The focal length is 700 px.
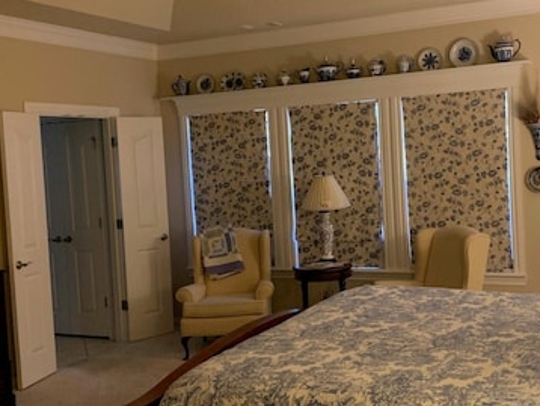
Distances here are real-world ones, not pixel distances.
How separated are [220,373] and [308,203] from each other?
3.11m

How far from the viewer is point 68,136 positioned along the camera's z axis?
6499 mm

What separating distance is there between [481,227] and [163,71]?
10.9 ft

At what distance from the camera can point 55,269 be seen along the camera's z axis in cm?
673

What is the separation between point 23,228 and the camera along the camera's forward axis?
204 inches

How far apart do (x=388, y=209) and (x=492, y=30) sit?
1.64 m

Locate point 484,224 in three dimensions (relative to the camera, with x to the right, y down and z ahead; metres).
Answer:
(1.70, 0.17, 5.40)

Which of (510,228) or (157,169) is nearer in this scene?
(510,228)

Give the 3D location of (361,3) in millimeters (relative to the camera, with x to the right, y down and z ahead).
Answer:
(707, -1541, 5333)

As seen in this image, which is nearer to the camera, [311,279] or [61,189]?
[311,279]

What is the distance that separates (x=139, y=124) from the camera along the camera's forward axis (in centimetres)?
626

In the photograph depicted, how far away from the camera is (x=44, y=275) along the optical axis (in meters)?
5.37

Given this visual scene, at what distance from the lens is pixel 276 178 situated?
6235mm

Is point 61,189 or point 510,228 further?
point 61,189

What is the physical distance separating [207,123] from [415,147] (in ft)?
6.57

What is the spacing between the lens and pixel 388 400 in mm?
2287

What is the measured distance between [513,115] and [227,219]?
2.73 metres

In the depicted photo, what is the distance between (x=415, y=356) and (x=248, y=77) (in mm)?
4124

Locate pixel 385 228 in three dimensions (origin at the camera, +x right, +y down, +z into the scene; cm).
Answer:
(97, 21, 579)

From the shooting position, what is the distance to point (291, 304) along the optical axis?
6.32 meters

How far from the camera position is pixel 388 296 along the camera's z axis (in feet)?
12.5
